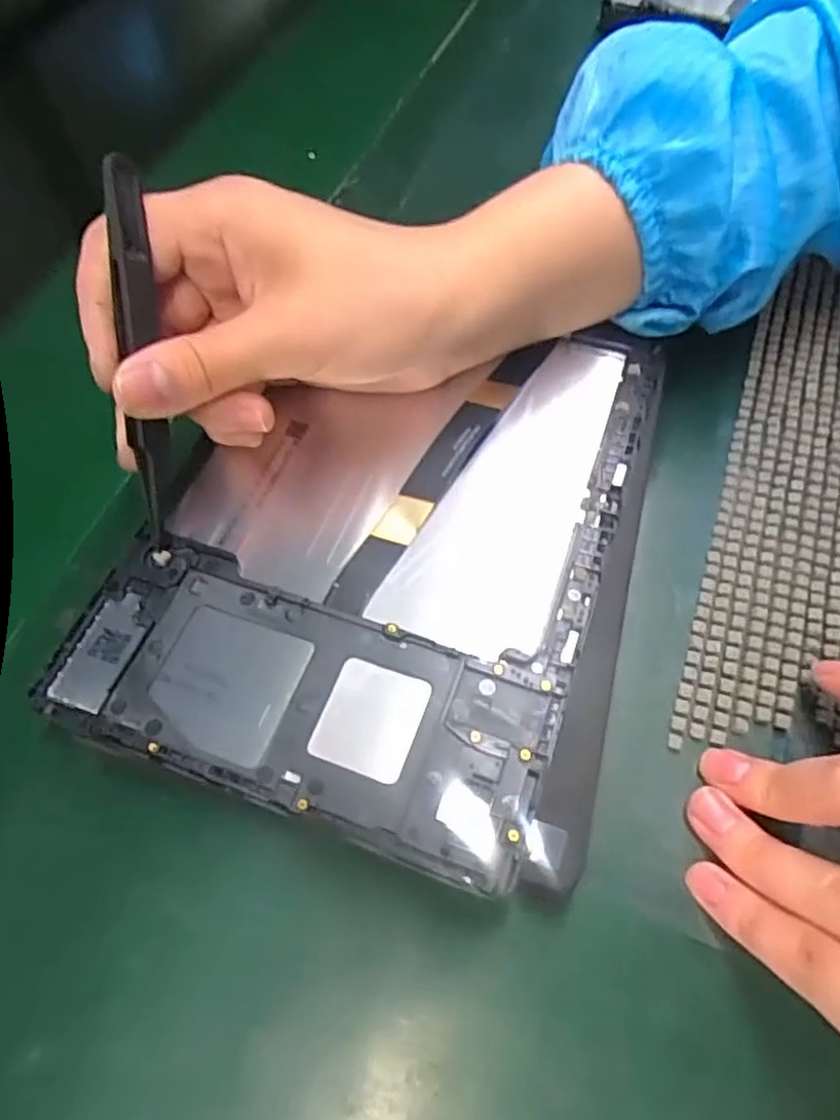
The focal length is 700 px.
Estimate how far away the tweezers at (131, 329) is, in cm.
21.1
